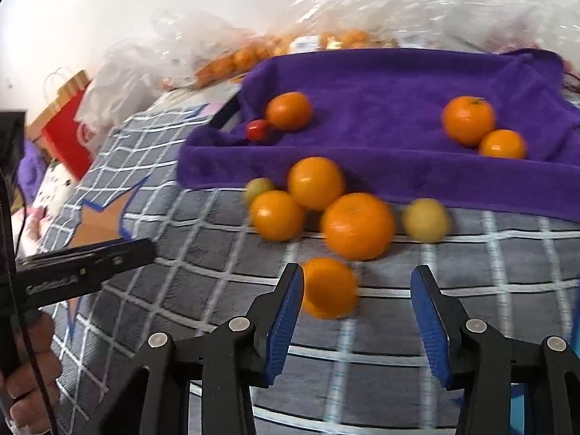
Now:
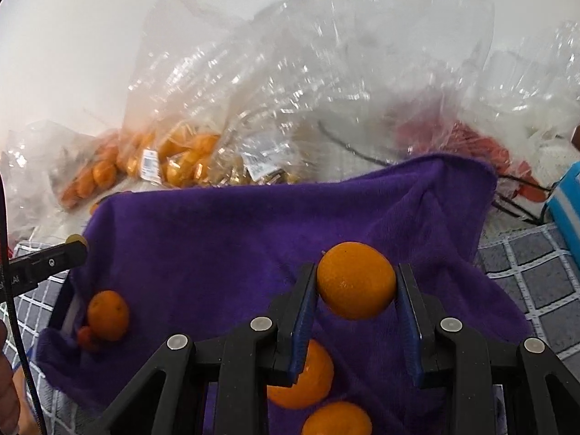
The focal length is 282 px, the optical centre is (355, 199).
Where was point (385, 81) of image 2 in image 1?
out of view
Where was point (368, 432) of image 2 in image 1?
[519, 145]
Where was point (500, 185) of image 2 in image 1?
[568, 78]
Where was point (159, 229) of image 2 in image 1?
[323, 76]
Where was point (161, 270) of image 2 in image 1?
[330, 95]
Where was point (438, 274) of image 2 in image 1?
[537, 91]
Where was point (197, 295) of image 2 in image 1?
[369, 103]
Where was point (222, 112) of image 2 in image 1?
[371, 16]
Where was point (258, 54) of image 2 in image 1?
out of view
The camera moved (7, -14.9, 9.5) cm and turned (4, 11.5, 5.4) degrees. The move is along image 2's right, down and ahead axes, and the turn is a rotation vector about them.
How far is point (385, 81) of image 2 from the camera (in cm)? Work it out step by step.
Same point in image 1: out of view, so can't triangulate
Estimated depth ≈ 18.1 cm
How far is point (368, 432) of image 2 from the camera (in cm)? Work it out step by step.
Same point in image 1: (519, 145)
Lens distortion: too large to triangulate
Estimated depth ≈ 10.3 cm
